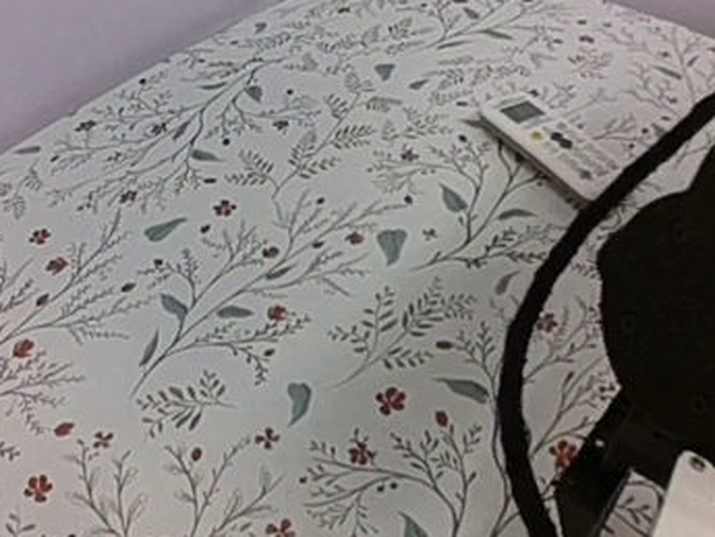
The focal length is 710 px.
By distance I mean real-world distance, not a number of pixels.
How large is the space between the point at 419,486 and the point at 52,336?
0.808 ft

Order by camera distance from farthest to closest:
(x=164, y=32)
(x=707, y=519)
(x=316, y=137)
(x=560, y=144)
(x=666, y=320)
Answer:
(x=164, y=32) → (x=316, y=137) → (x=560, y=144) → (x=707, y=519) → (x=666, y=320)

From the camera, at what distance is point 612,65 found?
608 millimetres

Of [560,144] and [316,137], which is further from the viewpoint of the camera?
[316,137]

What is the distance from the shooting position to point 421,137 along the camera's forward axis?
54.3 centimetres

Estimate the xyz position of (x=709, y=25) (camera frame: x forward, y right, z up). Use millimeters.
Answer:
(687, 393, 265)

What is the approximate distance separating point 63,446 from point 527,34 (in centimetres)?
55.4

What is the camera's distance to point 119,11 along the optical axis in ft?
2.020

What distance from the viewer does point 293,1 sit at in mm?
747

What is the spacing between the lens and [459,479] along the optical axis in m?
0.339

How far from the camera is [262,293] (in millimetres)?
435

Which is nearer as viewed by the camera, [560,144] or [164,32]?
[560,144]

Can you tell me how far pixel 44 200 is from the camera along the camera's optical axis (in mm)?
519

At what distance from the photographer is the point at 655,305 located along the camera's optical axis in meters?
0.153

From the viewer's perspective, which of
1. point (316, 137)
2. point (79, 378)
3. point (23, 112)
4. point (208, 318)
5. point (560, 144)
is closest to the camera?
point (79, 378)

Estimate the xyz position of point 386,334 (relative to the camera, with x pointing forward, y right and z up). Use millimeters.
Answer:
(408, 17, -38)

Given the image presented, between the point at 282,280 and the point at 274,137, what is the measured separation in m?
0.160

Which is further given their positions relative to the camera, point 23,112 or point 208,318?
point 23,112

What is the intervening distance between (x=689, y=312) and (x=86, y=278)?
40.3cm

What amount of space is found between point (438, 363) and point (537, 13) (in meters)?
0.461

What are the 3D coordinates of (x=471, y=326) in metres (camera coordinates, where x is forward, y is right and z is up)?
(0.407, 0.066, -0.034)

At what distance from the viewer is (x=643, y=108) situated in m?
0.557

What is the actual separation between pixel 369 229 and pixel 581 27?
1.186 ft
